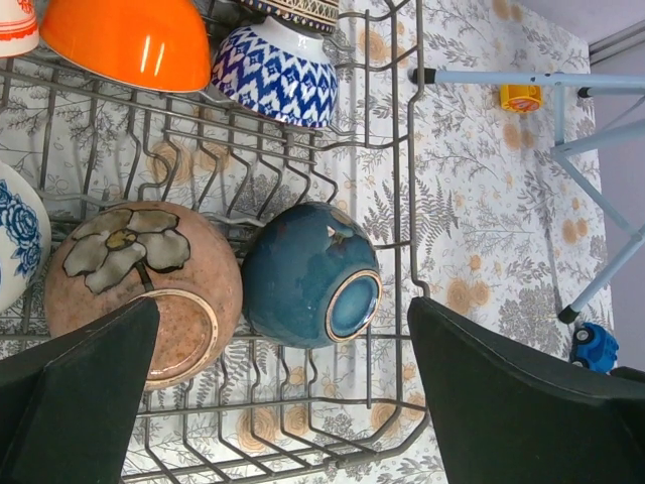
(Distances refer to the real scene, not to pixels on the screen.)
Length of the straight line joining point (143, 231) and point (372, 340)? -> 11.1 inches
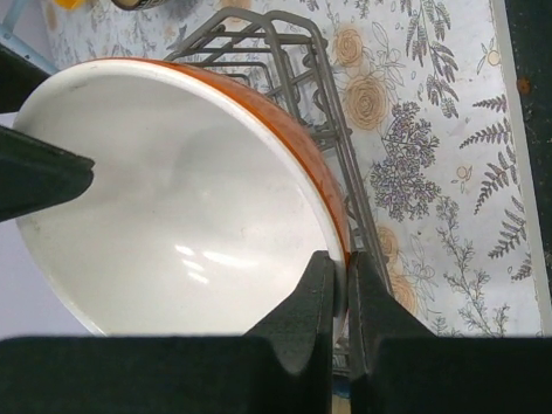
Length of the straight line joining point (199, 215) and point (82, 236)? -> 1.6 inches
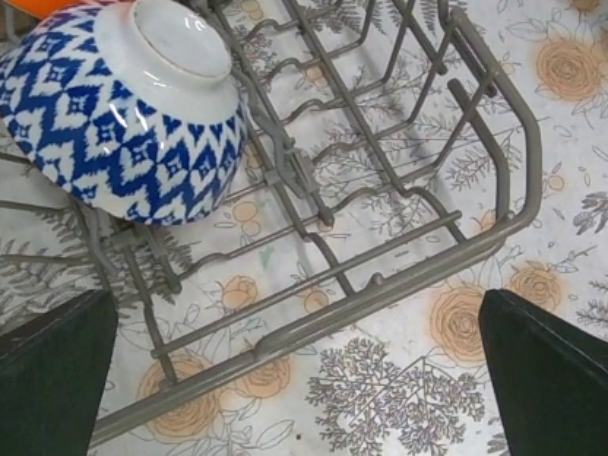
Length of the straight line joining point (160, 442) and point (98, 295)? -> 7.0 inches
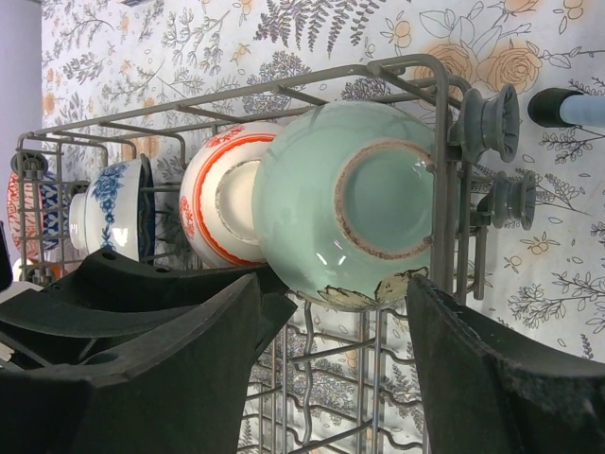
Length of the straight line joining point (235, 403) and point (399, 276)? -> 4.0 inches
